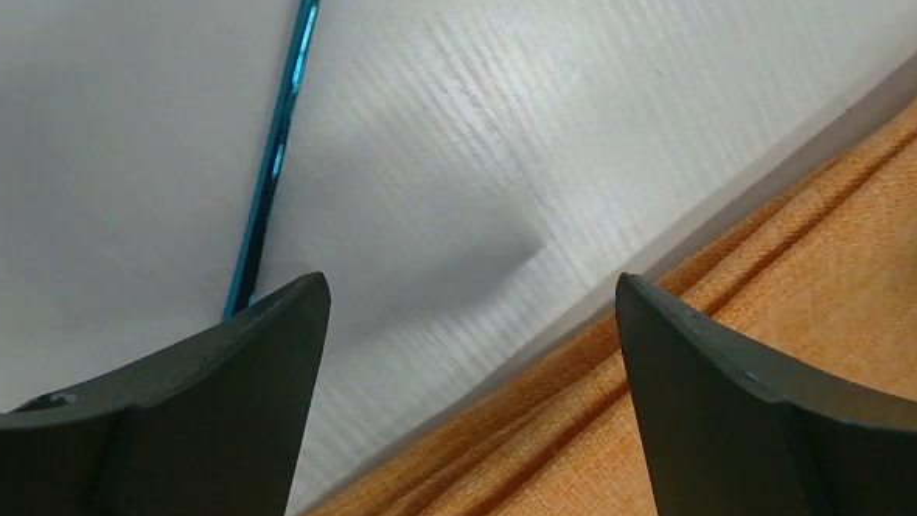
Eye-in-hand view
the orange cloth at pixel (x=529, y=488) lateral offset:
0.6 in right
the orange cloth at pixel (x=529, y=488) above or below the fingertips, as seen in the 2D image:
below
